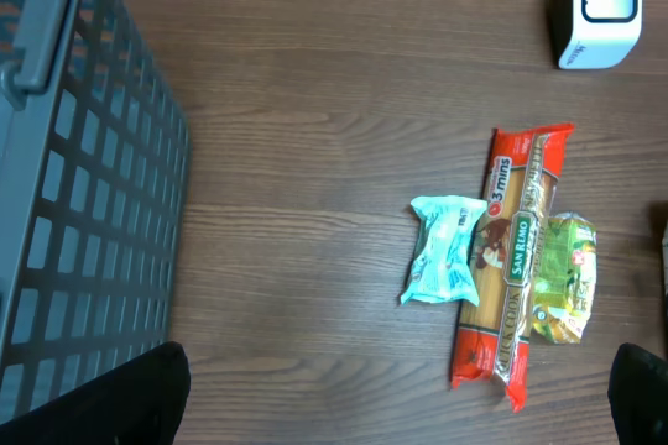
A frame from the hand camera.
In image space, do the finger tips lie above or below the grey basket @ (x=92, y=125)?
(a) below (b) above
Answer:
a
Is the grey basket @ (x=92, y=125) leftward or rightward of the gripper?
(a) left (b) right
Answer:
a
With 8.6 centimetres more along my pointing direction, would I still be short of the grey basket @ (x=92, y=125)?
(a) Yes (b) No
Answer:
a
